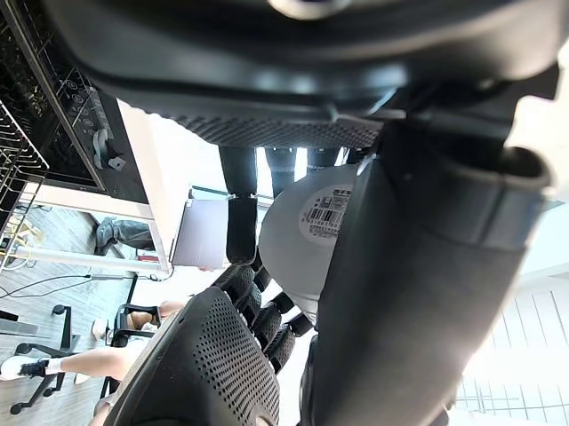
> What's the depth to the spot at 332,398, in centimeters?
The spot at 332,398 sits about 7.0 cm away.
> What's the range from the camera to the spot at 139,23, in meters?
I'd say 0.041 m.
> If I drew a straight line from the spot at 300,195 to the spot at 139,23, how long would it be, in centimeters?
Around 8.7 cm, point to point.
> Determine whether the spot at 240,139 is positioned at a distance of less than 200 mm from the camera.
Yes.
